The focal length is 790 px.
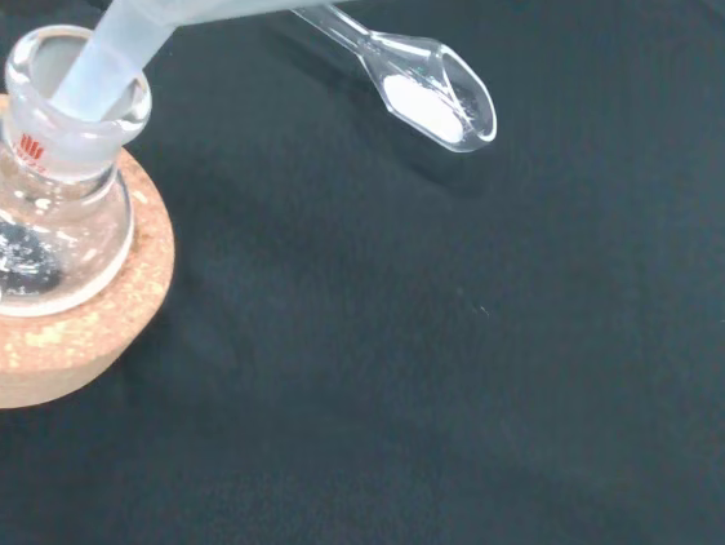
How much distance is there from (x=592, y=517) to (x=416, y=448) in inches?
3.31

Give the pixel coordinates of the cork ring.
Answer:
(79, 342)

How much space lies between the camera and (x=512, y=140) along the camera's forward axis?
1.245 feet

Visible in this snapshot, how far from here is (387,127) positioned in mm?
334

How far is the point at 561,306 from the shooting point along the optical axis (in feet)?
1.138

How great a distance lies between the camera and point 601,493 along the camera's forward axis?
311mm

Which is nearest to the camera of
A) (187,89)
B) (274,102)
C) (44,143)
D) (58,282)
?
(44,143)

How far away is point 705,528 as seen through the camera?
0.336 metres

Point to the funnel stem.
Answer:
(101, 63)

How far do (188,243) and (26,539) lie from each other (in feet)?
0.329

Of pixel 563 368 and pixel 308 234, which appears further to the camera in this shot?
pixel 563 368

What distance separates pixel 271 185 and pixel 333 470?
10.4cm

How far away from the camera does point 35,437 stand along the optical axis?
207 mm

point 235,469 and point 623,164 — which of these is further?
point 623,164

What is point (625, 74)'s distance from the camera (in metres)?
0.469

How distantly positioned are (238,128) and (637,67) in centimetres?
29.5

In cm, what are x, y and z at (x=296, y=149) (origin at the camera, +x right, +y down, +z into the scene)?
(-2.5, -4.7, 30.0)

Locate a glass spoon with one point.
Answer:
(435, 87)

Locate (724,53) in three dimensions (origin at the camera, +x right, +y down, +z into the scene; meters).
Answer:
(0.256, -0.155, 0.562)

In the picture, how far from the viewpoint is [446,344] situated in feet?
0.983
